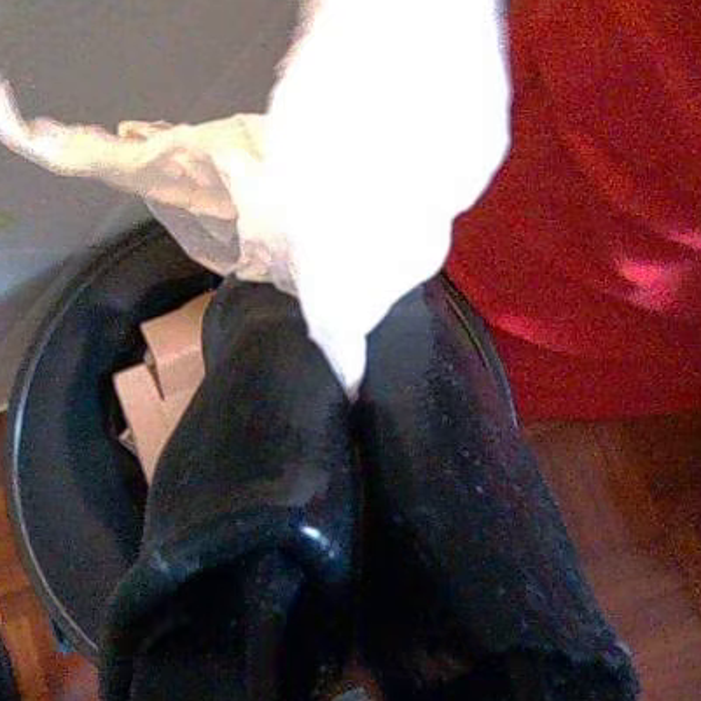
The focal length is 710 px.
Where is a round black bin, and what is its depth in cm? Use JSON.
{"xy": [76, 483], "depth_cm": 48.1}
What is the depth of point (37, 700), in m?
0.658
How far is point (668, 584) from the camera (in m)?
0.649
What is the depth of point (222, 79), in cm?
31.7
